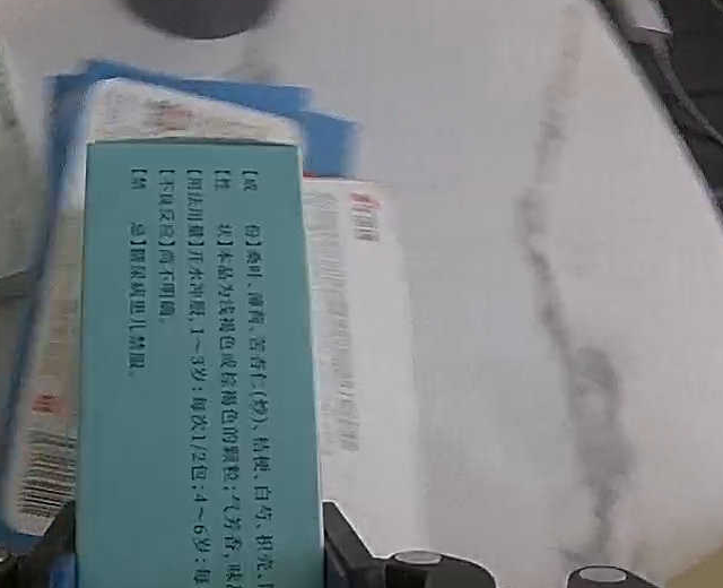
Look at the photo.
Given the surface at <554, 470> and the surface at <643, 206>, return the one farther from the camera.
the surface at <643, 206>
Tell me which of the surface at <349, 502> and the surface at <398, 89> is more distant from the lens.
the surface at <398, 89>
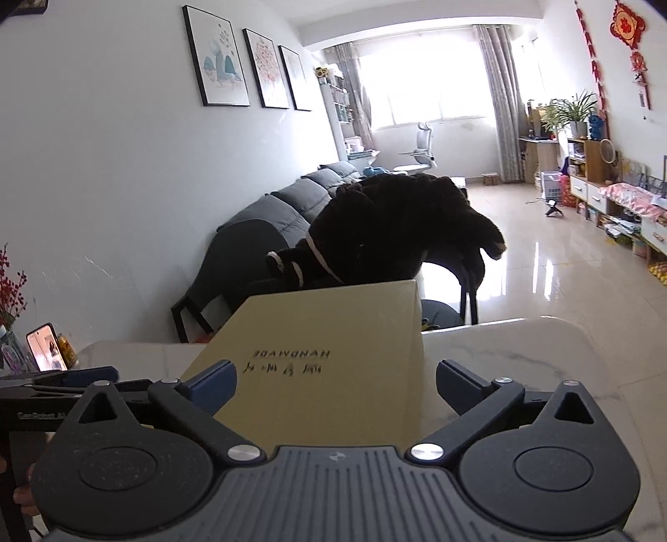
Given the surface at <377, 126> and the surface at <430, 259>, return the one farther from the camera.
the surface at <377, 126>
Tell me which of the surface at <510, 281> and the surface at <343, 155> is more distant from the lens.
the surface at <343, 155>
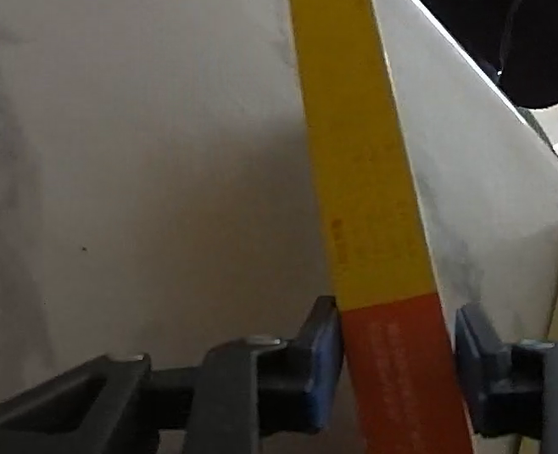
Given the surface at <125, 288> and the surface at <380, 311>, return the one farther from the camera.
the surface at <125, 288>
Tell me which of the surface at <244, 392> and the surface at <520, 25> is more distant from the lens.
the surface at <520, 25>
